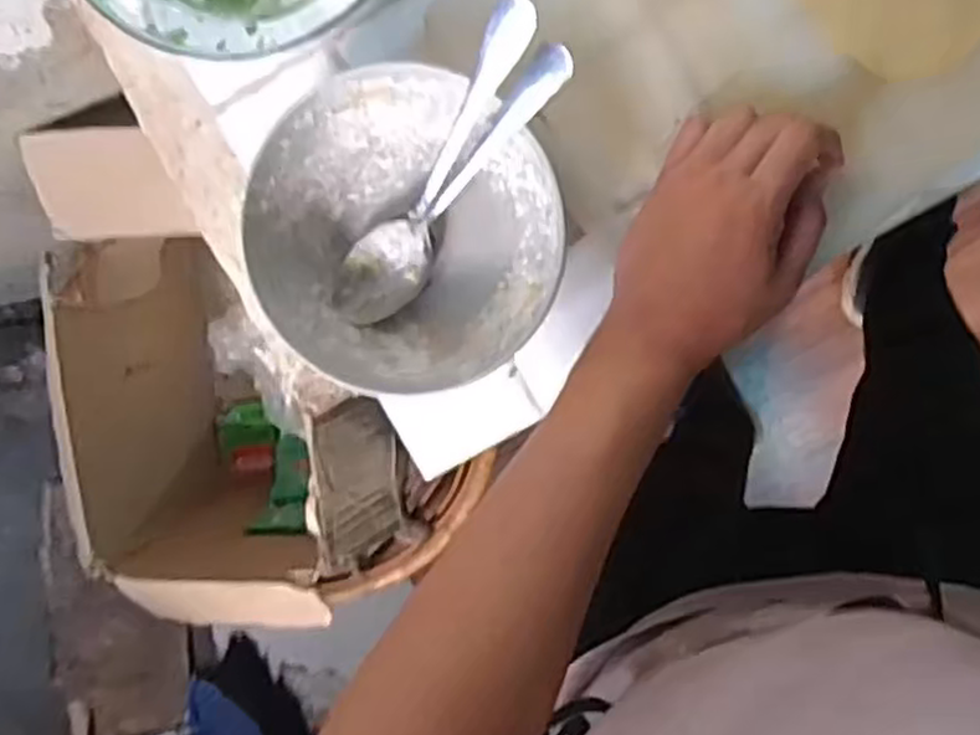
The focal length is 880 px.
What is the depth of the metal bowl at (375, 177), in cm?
47.7
